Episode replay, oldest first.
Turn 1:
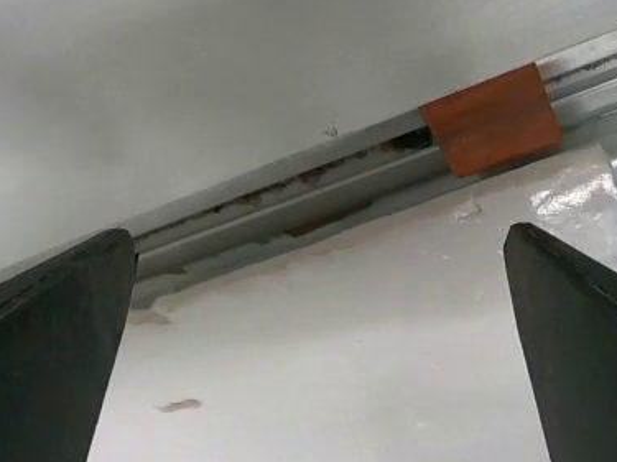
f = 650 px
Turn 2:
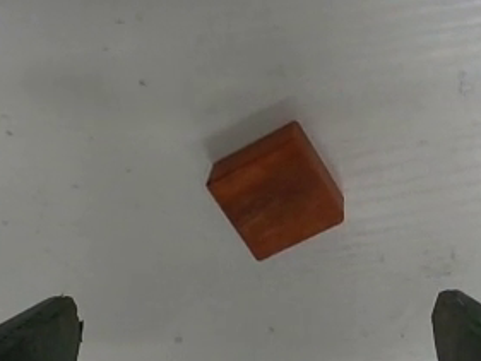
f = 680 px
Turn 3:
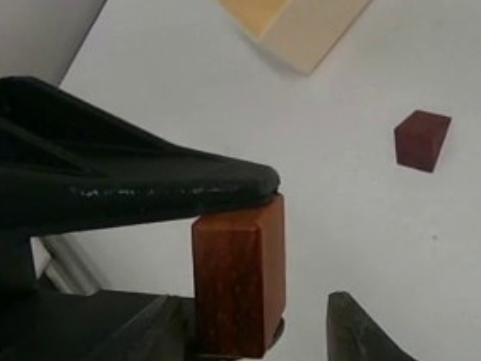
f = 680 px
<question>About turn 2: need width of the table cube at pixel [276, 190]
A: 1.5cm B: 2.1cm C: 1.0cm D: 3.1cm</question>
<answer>D</answer>
